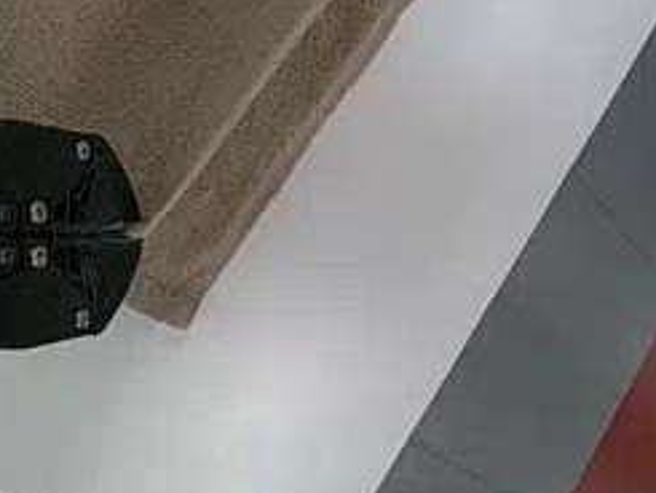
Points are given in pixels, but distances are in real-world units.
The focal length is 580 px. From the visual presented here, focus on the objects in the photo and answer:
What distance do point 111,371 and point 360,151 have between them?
165 millimetres

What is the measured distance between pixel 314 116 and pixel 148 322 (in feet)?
0.419

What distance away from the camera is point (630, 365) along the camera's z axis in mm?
1817

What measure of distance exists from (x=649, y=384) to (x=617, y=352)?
0.237m

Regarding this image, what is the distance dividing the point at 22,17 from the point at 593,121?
13.34 inches

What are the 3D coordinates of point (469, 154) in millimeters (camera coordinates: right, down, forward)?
(84, -55, 344)

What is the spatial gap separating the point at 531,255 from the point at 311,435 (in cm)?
130.2

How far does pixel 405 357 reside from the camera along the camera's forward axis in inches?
13.79

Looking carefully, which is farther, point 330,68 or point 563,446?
point 563,446

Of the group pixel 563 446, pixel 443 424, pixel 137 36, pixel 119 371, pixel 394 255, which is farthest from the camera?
pixel 563 446

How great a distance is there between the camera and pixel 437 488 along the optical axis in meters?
1.523

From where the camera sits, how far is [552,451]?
1717 millimetres

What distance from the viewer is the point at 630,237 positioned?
169.0cm

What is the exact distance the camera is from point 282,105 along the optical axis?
10.98 inches

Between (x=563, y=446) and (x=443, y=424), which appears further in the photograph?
(x=563, y=446)

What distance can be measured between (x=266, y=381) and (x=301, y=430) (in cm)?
3.9

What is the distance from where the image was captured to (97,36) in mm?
227

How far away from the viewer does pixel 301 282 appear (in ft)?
1.014

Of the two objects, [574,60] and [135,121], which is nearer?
[135,121]

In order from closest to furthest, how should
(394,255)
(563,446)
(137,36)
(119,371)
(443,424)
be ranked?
1. (137,36)
2. (119,371)
3. (394,255)
4. (443,424)
5. (563,446)

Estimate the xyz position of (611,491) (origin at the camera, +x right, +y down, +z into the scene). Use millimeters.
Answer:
(936, 808, 1914)

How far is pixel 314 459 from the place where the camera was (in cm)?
33.5

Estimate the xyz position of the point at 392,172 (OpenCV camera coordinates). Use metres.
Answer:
(0.036, -0.041, 0.322)
